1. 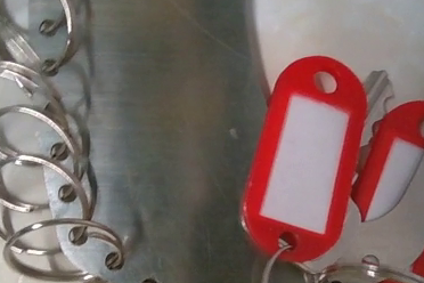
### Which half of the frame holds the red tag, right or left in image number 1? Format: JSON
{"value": "right"}

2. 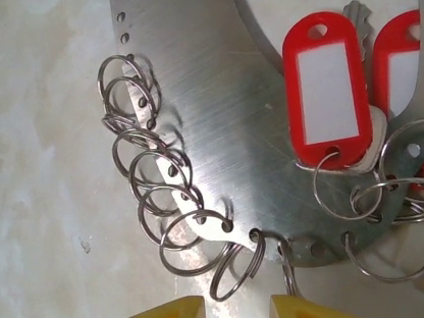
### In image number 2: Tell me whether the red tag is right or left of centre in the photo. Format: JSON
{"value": "right"}

